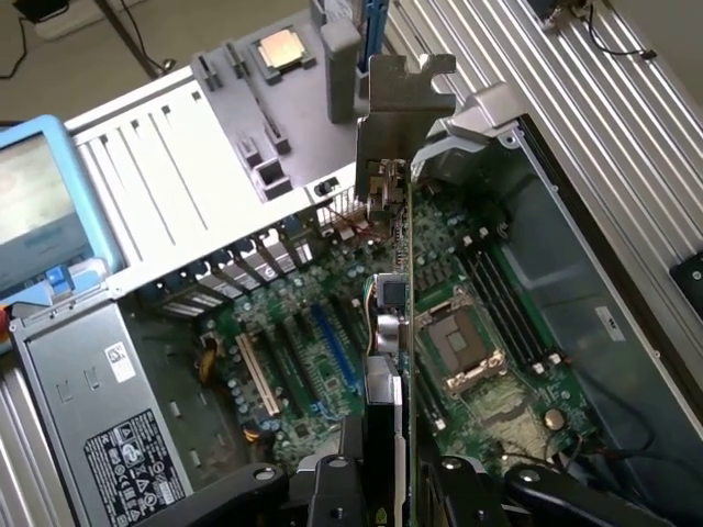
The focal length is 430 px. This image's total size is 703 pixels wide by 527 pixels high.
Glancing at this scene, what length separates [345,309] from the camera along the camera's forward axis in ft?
1.492

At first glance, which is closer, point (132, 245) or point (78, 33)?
point (132, 245)

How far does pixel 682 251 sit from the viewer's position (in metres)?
0.498

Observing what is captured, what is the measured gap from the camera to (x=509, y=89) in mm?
340

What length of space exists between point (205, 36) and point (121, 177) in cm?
128.7

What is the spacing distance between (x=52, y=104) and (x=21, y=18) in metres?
0.374

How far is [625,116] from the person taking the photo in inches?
20.73

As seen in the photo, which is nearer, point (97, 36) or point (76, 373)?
point (76, 373)

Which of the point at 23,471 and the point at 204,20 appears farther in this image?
the point at 204,20

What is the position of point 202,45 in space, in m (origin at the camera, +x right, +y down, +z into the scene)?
(-0.527, -0.796, 1.528)

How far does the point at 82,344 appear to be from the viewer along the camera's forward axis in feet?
0.983

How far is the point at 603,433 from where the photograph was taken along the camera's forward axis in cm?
43.2

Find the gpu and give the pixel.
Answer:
(387, 317)

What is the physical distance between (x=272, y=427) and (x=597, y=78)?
0.562 metres

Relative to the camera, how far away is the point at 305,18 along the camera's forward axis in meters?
0.532

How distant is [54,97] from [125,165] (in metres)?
1.324

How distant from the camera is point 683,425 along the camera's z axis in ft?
1.000

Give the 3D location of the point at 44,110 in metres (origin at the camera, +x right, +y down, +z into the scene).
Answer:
(-1.054, -0.545, 1.471)
